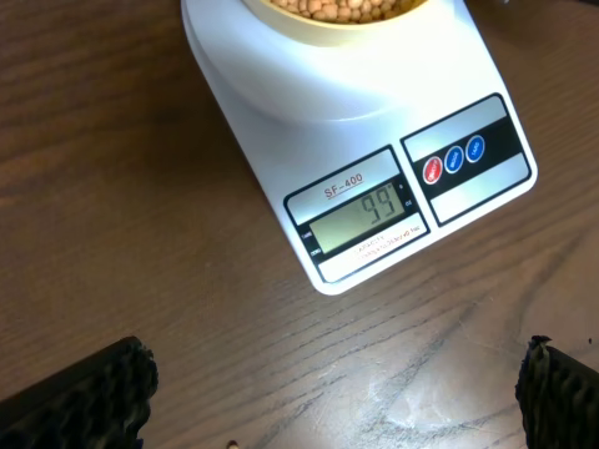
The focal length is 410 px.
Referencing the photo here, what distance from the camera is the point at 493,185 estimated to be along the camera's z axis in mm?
228

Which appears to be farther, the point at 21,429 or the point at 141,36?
the point at 141,36

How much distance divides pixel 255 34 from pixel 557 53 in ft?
0.64

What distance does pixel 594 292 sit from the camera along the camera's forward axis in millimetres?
243

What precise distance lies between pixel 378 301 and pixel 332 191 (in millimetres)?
73

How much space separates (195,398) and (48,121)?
6.88 inches

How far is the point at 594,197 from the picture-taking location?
0.24m

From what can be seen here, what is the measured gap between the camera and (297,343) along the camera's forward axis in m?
0.24

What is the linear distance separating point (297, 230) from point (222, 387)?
0.10 m

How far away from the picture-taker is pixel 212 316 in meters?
0.24

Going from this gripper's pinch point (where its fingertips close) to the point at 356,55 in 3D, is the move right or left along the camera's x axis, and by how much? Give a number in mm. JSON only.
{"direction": "right", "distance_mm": 19}

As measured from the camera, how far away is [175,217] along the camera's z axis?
0.24 metres

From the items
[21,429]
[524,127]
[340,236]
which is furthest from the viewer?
[524,127]

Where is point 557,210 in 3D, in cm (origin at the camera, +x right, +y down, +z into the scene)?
(16.6, -0.9, 24.5)

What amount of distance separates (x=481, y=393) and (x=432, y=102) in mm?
179

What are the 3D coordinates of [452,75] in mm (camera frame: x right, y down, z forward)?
(87, -85, 222)

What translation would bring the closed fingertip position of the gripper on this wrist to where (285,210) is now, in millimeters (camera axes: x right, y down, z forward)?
(-17, -41, 124)

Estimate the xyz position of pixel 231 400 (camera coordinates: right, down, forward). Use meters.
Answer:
(-0.038, 0.101, 0.236)

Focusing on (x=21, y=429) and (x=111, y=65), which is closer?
(x=21, y=429)

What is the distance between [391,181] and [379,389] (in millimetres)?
124

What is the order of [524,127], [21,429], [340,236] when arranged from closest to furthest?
[21,429] → [340,236] → [524,127]

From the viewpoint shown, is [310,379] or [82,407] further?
[310,379]

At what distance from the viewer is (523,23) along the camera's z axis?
0.25 m

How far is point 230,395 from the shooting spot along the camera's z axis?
0.774 feet

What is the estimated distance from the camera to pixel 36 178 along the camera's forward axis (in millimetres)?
237

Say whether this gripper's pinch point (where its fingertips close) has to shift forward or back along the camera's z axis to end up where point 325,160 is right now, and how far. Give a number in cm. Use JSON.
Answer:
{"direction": "forward", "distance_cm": 12.4}

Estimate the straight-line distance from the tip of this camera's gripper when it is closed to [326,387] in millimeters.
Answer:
156
